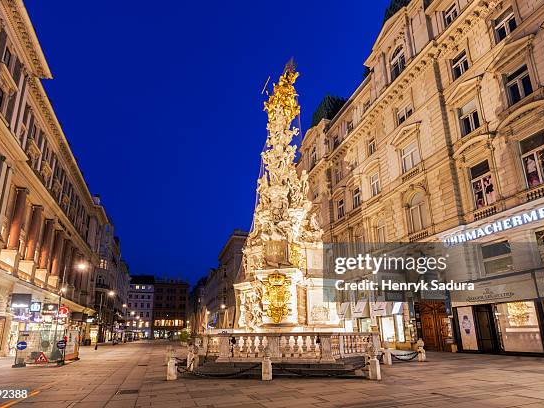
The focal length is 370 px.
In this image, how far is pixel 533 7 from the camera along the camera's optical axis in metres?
20.9

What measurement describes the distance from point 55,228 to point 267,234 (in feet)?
116

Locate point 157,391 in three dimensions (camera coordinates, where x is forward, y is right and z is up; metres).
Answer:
(10.61, -3.26, -5.35)

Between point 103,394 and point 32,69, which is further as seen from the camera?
point 32,69

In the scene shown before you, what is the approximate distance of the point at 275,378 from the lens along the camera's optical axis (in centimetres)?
1238

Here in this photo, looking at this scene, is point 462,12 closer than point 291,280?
No

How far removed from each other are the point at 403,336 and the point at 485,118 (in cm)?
1660

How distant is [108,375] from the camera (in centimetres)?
1544

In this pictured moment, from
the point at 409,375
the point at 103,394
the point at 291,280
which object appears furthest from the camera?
the point at 291,280

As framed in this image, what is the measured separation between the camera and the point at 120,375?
604 inches

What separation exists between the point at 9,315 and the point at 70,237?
22.6 metres

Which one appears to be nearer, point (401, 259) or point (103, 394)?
point (103, 394)

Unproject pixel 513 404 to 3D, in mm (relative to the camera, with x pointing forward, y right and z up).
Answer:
(7737, 4968, -4125)

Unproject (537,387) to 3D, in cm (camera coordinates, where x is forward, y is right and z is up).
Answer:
(968, 683, -472)

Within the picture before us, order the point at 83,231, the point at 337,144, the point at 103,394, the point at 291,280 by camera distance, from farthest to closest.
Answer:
the point at 83,231 → the point at 337,144 → the point at 291,280 → the point at 103,394

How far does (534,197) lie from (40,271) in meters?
40.6

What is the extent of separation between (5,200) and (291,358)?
24408mm

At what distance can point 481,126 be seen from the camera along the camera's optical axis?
23531 mm

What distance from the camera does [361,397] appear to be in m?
8.92

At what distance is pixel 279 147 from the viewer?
18.6 m

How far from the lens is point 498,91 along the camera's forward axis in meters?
22.5

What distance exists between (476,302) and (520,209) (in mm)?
6185

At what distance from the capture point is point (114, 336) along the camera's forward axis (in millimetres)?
78027
